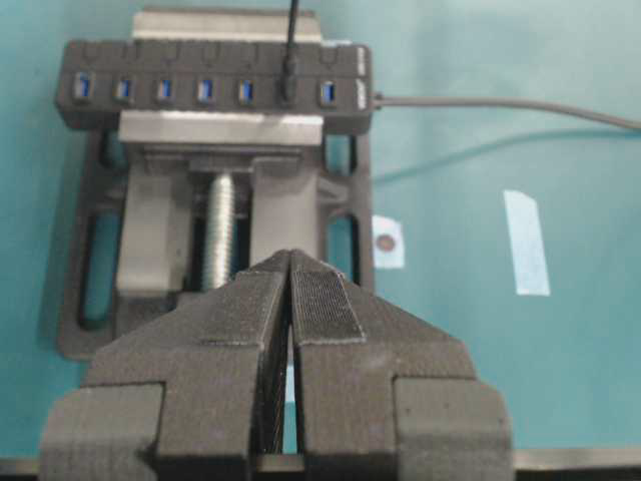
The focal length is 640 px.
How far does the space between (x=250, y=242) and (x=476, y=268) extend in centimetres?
12.5

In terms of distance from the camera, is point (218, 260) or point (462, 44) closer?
point (218, 260)

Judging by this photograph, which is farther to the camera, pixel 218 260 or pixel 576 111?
pixel 576 111

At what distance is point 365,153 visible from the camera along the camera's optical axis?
365 mm

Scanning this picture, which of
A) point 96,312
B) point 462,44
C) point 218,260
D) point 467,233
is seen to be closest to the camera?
point 218,260

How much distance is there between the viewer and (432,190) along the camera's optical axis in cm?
36.7

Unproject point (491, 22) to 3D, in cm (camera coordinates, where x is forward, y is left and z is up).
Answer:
(42.1, -12.1, 14.2)

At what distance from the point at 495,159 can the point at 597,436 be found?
6.34 inches

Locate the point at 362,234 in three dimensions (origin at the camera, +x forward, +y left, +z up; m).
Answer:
(0.343, -0.029, 0.001)

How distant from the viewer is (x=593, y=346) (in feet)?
1.093

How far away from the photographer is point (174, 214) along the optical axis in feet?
1.064

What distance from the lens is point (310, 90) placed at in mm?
323

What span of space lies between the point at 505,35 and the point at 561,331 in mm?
199

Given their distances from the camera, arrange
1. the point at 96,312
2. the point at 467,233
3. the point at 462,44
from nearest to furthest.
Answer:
1. the point at 96,312
2. the point at 467,233
3. the point at 462,44

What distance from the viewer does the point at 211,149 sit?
0.315m

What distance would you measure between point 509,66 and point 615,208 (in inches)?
4.41

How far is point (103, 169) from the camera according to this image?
350 mm

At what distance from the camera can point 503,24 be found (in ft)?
1.379

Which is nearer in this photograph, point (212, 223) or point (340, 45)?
point (212, 223)

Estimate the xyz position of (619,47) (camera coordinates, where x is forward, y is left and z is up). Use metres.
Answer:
(0.417, -0.204, 0.125)

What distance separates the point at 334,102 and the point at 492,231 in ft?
0.384

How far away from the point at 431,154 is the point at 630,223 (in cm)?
12.0

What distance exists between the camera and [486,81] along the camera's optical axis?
0.401m
